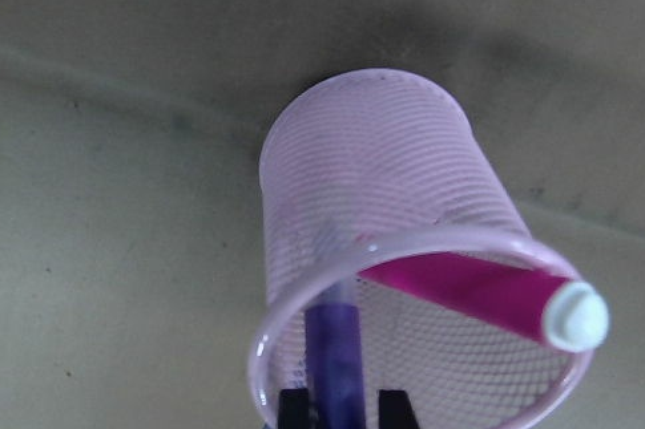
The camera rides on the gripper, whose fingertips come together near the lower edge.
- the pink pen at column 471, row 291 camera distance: 16 cm
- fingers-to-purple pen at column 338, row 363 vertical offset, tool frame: 2 cm up
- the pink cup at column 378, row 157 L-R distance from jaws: 1 cm right
